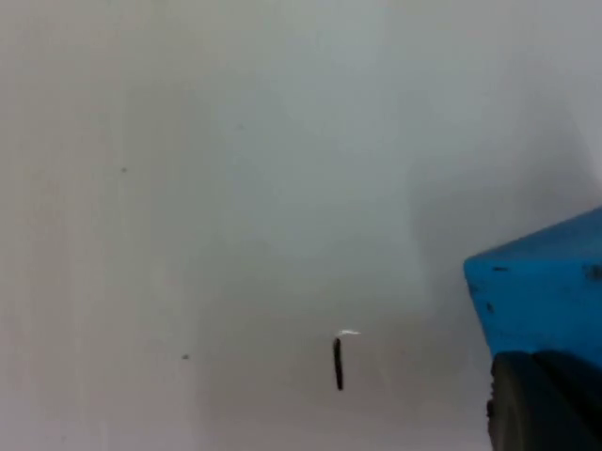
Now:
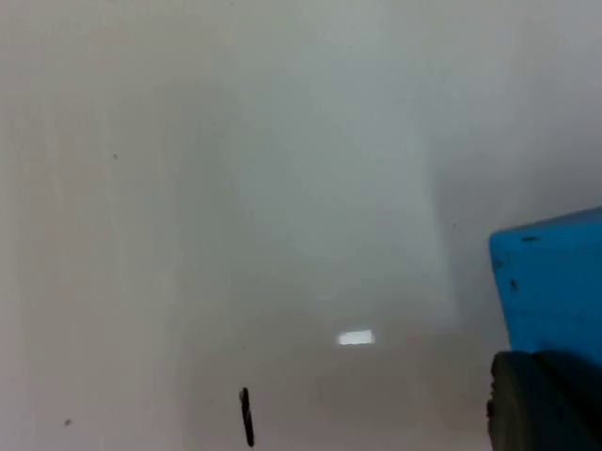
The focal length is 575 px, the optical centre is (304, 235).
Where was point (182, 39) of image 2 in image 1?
[299, 24]
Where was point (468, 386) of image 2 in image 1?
hidden
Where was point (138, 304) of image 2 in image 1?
[252, 258]
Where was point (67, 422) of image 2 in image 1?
[185, 358]
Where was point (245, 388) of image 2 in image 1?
[340, 340]
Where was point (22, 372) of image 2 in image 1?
[150, 310]
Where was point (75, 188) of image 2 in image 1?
[202, 150]
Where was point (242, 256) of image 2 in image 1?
[342, 221]
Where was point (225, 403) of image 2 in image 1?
[323, 352]
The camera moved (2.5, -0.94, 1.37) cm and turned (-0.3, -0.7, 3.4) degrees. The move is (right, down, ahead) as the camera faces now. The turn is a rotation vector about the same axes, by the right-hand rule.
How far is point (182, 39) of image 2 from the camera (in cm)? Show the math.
In image 1: (299, 24)
Lens distortion: small
Corrected for the turn = (299, 24) rotated by (0.3, 0.7, -3.4) degrees = (293, 21)
Disparity in x = 293 - 182 = 111 px
Pixels from centre = 293 - 304 = -11 px
Depth = (focal length * move right - pixels from centre * move ahead) / disparity = (575 * 2.5 - (-11) * 1.37) / 111 = (1437.5 - (-15.07)) / 111 = 1452.57 / 111 = 13.1 cm
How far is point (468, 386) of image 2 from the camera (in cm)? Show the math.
In image 1: hidden, so can't triangulate
Depth by eye: about 13.7 cm
